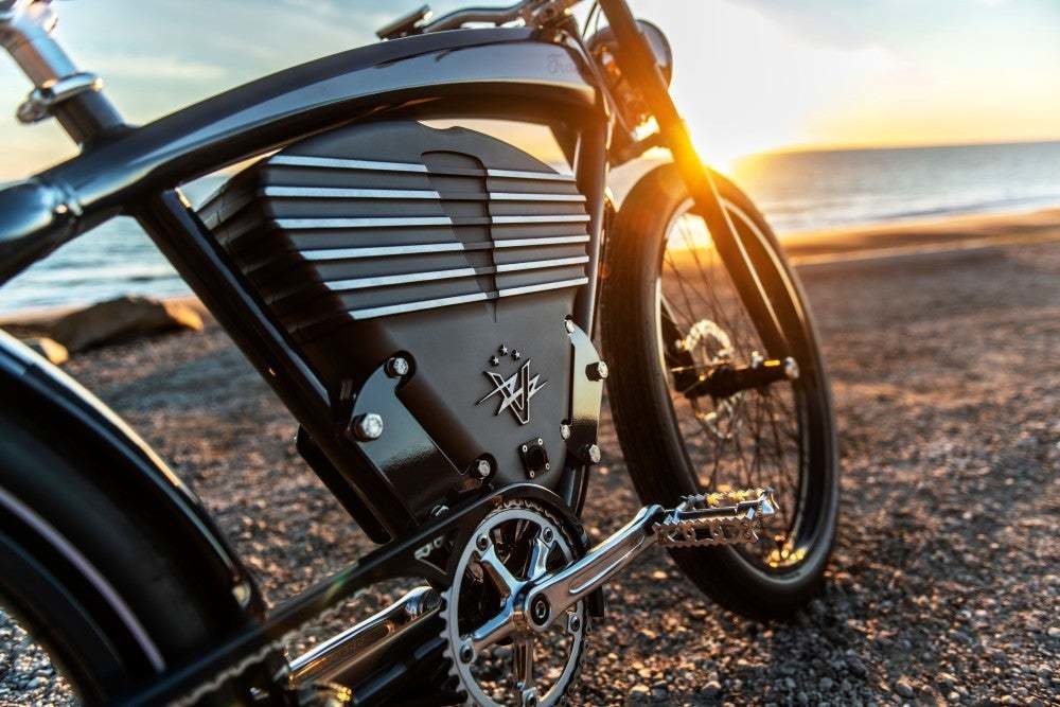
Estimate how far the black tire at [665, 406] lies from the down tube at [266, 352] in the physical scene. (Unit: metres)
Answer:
0.515 m
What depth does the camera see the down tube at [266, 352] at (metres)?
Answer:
1.195 m
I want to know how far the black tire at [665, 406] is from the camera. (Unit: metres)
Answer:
1.493 m
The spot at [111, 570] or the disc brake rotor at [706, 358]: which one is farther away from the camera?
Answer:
the disc brake rotor at [706, 358]
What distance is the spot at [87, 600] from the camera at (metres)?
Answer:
1.053 m
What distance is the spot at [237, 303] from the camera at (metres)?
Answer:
1.180 m
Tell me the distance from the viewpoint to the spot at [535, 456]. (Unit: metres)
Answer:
1.336 m
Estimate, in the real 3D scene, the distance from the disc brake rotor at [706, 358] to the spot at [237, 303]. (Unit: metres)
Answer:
0.759 m
